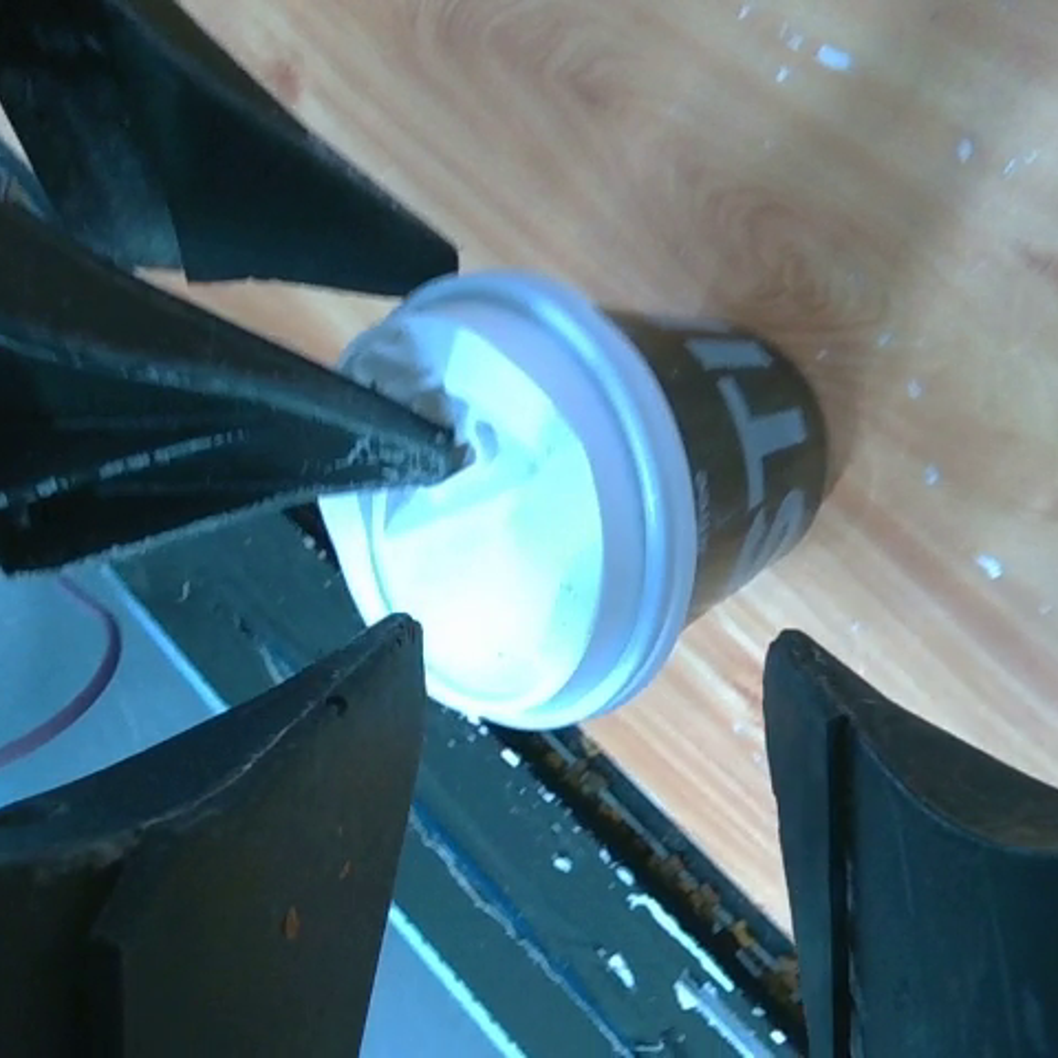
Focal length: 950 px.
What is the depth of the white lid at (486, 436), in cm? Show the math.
True span ~ 8.4 cm
Endpoints: (430, 287), (591, 714)
Span in the image = sqrt((591 - 430)**2 + (714 - 287)**2) = 456 px
Depth = focal length * true span / span in the image = 950 * 8.4 / 456 = 17.5 cm
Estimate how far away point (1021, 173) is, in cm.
20.4
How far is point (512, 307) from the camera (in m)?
0.166
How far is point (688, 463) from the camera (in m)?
0.170
